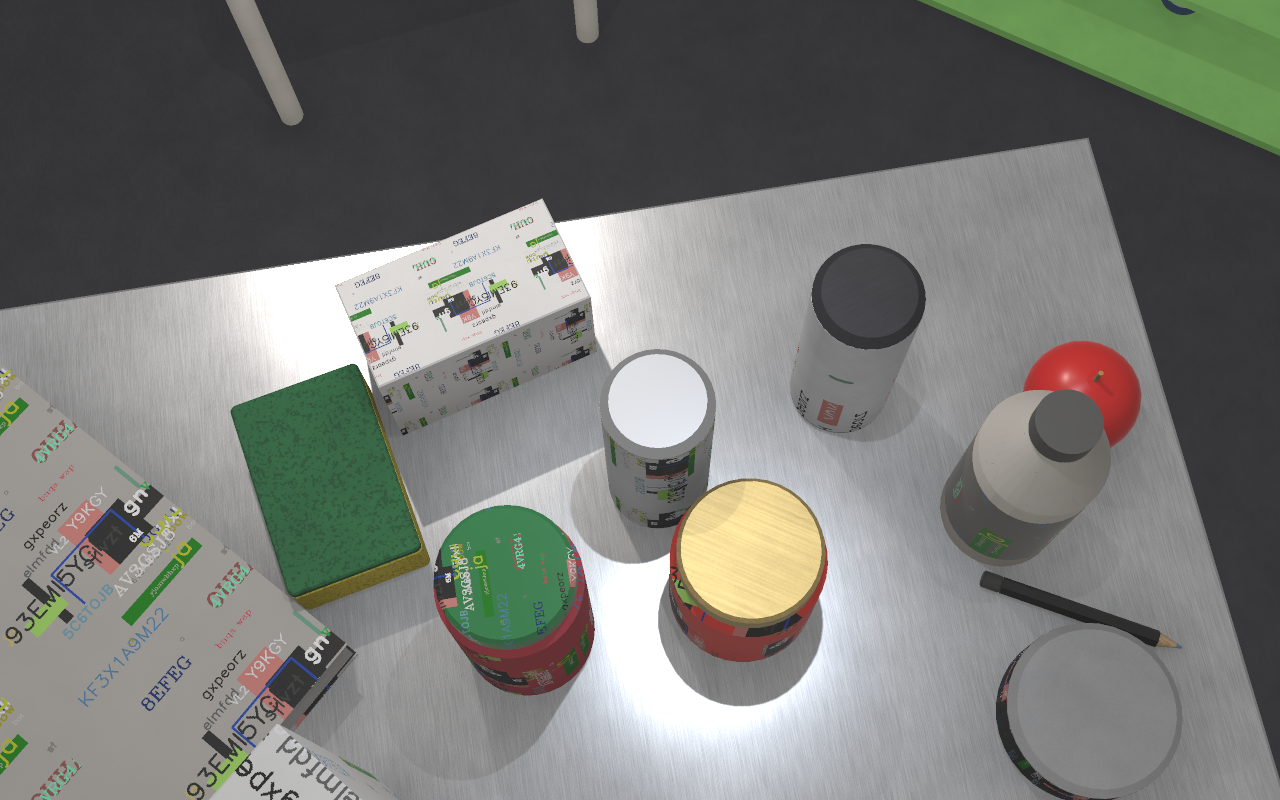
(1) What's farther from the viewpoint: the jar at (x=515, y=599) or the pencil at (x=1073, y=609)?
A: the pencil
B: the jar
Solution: A
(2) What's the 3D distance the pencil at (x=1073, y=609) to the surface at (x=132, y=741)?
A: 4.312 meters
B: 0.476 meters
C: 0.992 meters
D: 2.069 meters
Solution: B
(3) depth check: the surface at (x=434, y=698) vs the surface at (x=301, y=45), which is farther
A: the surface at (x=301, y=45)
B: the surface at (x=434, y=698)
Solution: A
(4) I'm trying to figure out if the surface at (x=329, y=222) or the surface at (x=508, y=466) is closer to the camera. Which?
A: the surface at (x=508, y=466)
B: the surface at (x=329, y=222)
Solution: A
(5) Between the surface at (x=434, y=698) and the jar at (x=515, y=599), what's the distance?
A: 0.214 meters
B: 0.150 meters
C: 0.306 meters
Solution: B
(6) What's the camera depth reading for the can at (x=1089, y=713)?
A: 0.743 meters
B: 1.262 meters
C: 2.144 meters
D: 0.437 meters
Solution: A
